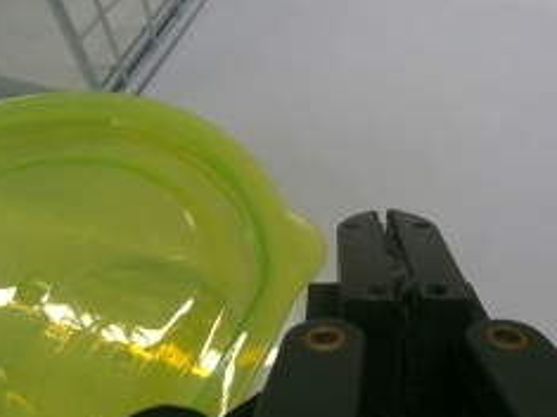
Give me the depth of pixel column 306, row 79. Measure in inches. Roughly is fine. Leave out the unit.
=> 9
Estimate the distance between the camera and pixel column 24, row 385. Measure in inches. Roughly is fine. Leave out the unit.
=> 6
Say which is more distant from the camera: pixel column 477, row 202 or pixel column 148, row 361.
=> pixel column 477, row 202
How far would I have to move to get from pixel column 306, row 79 to pixel column 20, row 79 in a straight line? Measure in inches. Roughly is fine. Leave out the unit.
=> 4
Depth of pixel column 534, row 84 from the viewer? Measure in inches. Roughly is fine. Leave out the unit.
=> 9
How far does pixel column 141, row 43 lie from the point of view of this shot? Measure in inches. Roughly is fine. Leave out the unit.
=> 9
Distance, pixel column 24, row 385 to pixel column 477, row 202? Measure in inches. Roughly is fine. Leave out the unit.
=> 6
distance from camera to pixel column 20, row 79? Measure in inches. Roughly is fine. Leave out the unit.
=> 8
